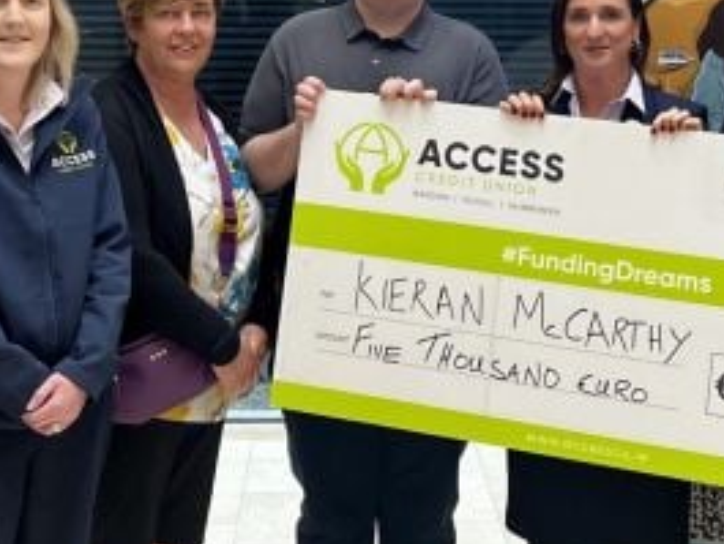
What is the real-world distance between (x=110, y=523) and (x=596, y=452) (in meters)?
0.91

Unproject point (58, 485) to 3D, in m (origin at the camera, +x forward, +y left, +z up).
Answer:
(2.33, 0.50, -0.35)

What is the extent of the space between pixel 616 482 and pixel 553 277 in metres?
0.40

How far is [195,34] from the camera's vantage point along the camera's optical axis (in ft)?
8.42

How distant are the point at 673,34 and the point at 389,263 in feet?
2.53

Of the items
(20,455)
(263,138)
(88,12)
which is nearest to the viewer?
(20,455)

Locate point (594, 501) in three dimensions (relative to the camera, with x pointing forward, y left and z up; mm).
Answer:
(2589, -427, -422)

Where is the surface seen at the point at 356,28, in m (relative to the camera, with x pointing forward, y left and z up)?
(2.75, 0.01, 0.47)

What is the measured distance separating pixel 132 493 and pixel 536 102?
1.03 meters

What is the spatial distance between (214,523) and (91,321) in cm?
259

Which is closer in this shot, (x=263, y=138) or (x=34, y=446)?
(x=34, y=446)

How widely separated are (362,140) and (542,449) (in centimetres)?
65

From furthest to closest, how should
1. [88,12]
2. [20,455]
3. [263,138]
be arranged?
[88,12] → [263,138] → [20,455]

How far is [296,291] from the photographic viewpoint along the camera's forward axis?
104 inches

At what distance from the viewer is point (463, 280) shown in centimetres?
257

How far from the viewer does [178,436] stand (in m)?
2.64

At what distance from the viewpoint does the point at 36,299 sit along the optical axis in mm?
2248

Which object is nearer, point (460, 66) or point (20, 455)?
point (20, 455)

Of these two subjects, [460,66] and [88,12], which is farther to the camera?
[88,12]

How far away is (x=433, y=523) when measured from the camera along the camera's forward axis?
2.82m

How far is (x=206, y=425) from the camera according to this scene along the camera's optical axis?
8.81 feet

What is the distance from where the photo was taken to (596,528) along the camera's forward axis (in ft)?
8.52

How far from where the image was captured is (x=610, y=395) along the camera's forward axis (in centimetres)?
248
